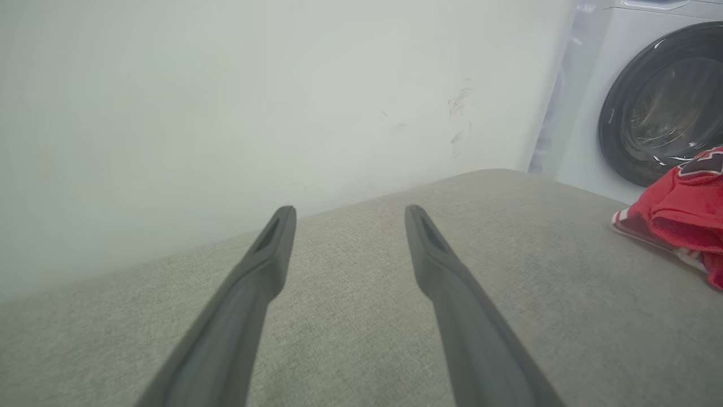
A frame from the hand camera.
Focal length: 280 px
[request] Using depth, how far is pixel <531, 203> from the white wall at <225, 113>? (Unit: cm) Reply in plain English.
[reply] Best guess: 46.0 cm.
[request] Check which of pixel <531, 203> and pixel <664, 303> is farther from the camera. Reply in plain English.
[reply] Pixel <531, 203> is more distant.
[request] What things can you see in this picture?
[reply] A pair of grey gripper fingers, a red cloth item, a front-loading washing machine, a grey surface and a white wall are in view.
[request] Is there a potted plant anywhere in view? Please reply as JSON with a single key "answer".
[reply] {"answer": "no"}
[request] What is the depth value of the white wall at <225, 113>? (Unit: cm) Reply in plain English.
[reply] 39.0 cm or so.
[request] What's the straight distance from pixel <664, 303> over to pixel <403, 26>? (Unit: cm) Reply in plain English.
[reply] approx 53.4 cm
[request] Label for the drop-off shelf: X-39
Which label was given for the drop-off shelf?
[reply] X-39
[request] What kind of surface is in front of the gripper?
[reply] A plain grey, fabric-like surface
